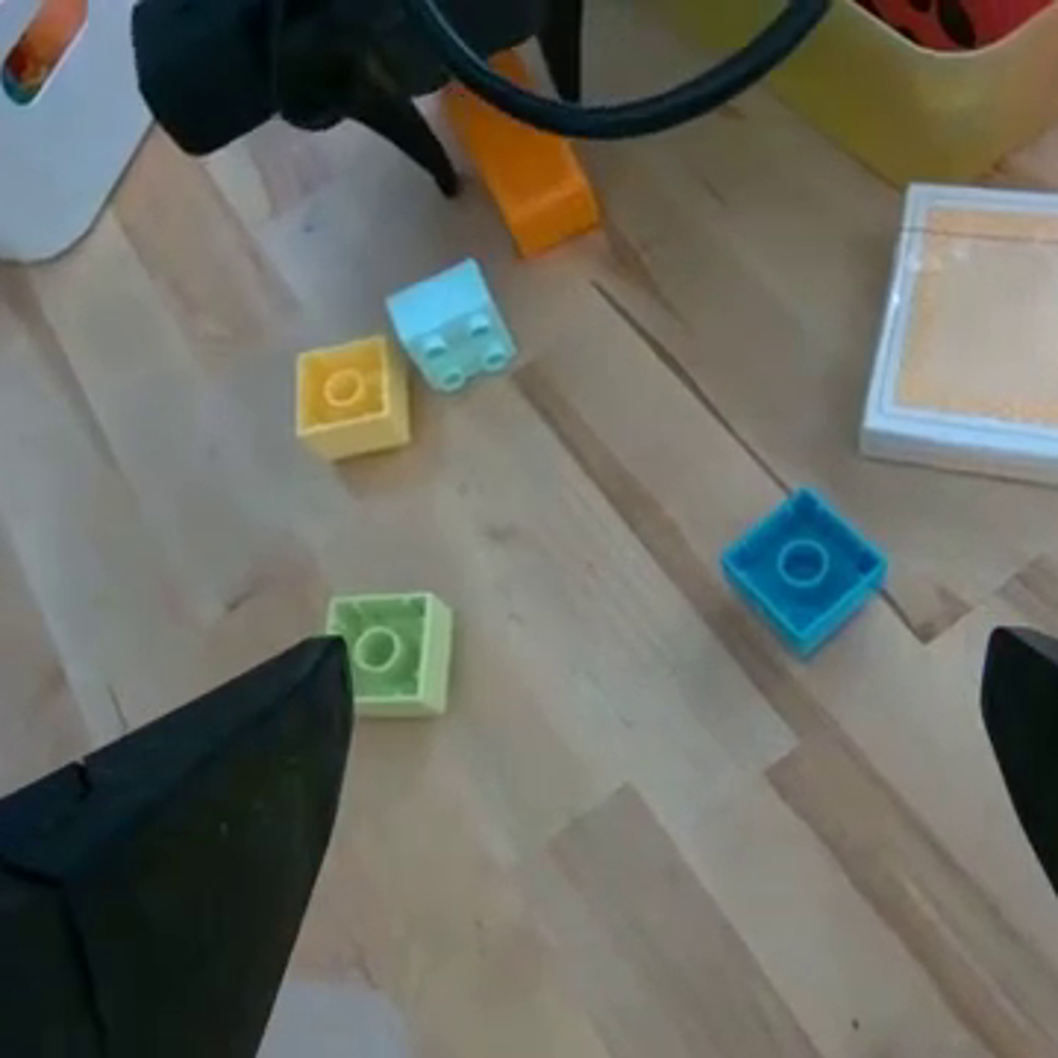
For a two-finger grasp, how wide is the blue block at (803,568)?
Somewhere near 0.035 m.
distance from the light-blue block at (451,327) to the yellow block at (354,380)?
About 0.038 m, straight-line.
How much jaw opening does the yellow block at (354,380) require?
Around 0.036 m, I'd say.
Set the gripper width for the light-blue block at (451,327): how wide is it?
Somewhere near 0.032 m.
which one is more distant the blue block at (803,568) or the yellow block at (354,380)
Farther: the yellow block
